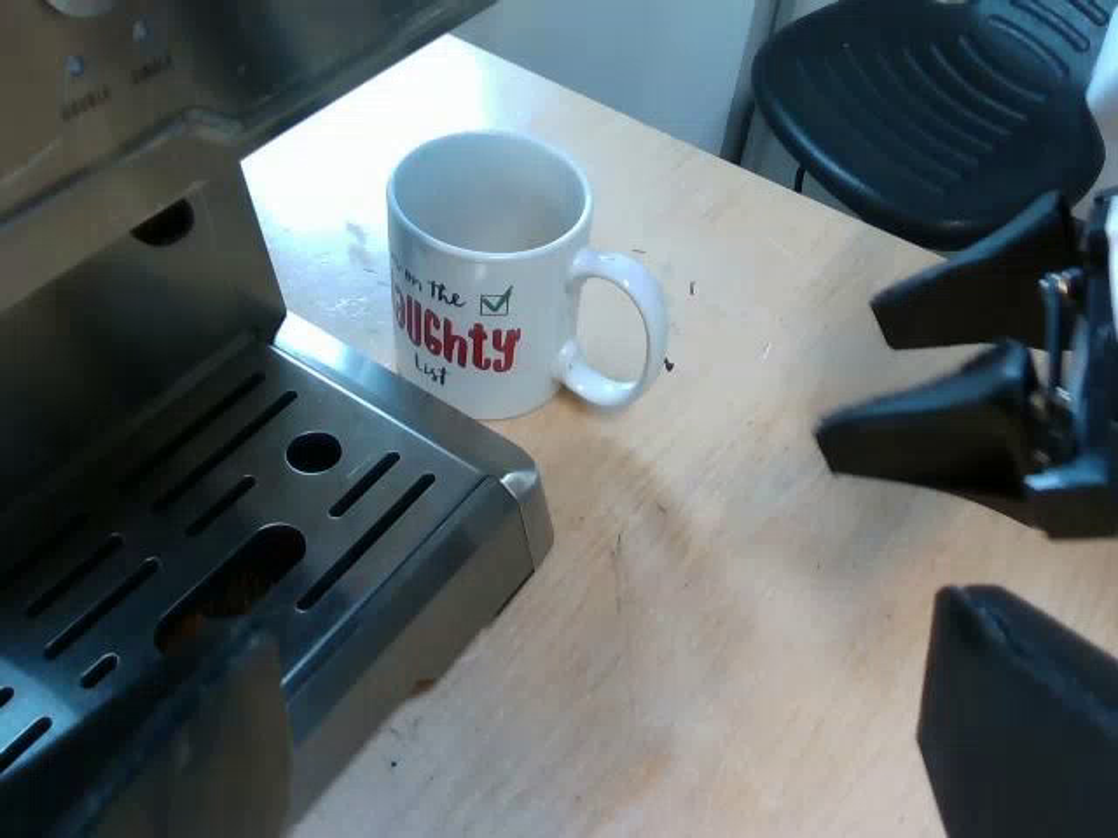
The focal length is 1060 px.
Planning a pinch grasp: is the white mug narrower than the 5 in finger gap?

yes

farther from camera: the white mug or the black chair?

the black chair

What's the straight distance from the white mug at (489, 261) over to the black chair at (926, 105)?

about 31.1 in

